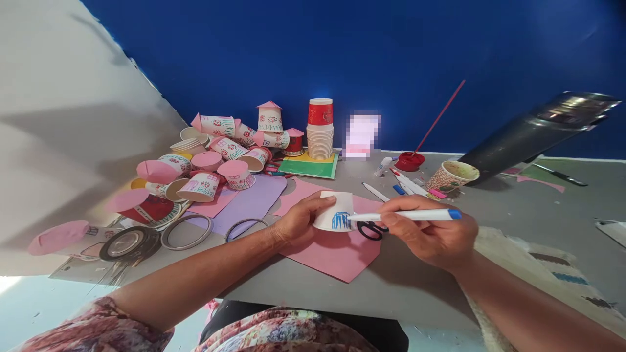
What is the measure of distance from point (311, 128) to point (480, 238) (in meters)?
0.45

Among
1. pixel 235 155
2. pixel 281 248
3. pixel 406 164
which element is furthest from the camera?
pixel 406 164

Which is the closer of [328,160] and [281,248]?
[281,248]

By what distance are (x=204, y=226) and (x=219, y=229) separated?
31 mm

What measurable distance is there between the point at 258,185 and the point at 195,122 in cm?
23.4

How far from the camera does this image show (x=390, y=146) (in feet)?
1.46

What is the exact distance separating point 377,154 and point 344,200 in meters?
0.33

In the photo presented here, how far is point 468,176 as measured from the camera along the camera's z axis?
0.35 meters

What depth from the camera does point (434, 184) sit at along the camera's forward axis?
1.215 feet

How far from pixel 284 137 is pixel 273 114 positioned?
0.256 feet

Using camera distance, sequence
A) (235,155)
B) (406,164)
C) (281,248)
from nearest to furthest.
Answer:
(281,248) → (235,155) → (406,164)

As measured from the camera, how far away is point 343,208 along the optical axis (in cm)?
24.1

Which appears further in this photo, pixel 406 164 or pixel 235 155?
pixel 406 164

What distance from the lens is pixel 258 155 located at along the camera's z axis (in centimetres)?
39.7

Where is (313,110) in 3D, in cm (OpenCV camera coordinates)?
(1.4, -20.9, 36.3)

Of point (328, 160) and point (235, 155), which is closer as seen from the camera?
point (235, 155)

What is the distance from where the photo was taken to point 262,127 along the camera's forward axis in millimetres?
388

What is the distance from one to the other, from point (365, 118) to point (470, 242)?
0.39 m

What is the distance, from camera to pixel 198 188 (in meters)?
0.32

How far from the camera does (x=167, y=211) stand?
31.2cm

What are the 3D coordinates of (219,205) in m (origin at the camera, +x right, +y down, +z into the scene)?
(-0.199, 0.084, 0.355)

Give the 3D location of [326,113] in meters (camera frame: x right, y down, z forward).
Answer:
(0.045, -0.200, 0.368)

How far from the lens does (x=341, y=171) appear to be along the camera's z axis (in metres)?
0.45
